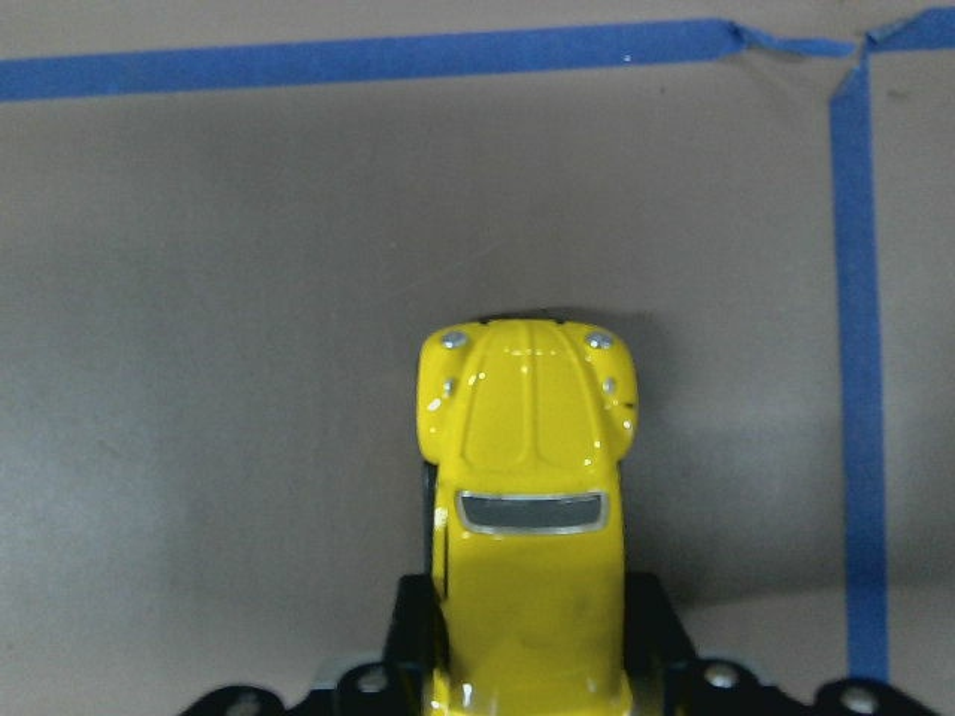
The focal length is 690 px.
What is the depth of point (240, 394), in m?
0.170
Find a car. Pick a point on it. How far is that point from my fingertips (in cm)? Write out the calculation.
Where the fingertips would meet: at (534, 608), depth ~ 16.0 cm
Car: at (525, 494), depth ~ 13.4 cm
Forward = object depth - fingertip depth = 13.4 - 16.0 = -2.6 cm
Right of the fingertips ~ -0.4 cm
Down from the fingertips ~ -3.2 cm
Distance = sqrt(forward**2 + right**2 + down**2) = sqrt((-2.6)**2 + (-0.4)**2 + (-3.2)**2) = 4.1 cm
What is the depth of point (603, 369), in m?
0.145
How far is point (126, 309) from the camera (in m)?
0.169
